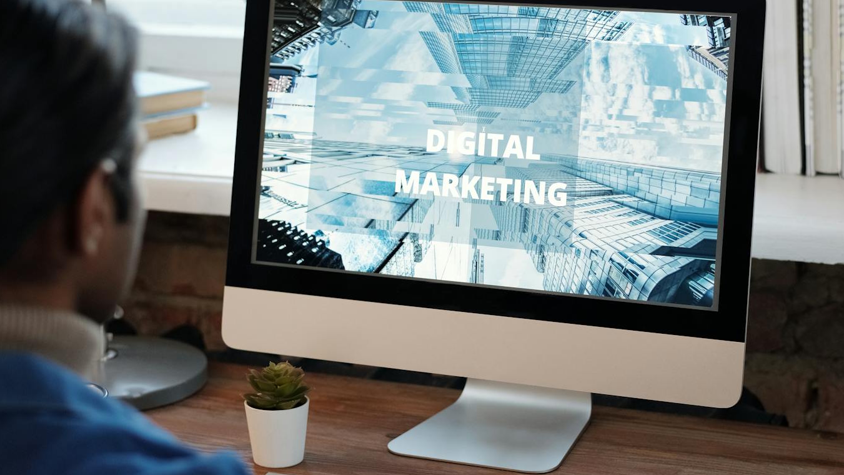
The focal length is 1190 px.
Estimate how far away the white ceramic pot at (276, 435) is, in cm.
121.8
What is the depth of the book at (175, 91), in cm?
179.7
